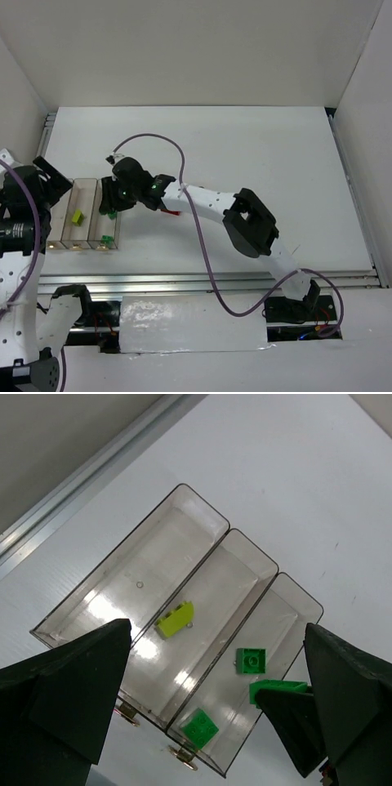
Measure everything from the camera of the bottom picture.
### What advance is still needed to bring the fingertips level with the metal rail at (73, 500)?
25.3 cm

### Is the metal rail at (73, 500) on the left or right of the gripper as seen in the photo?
left

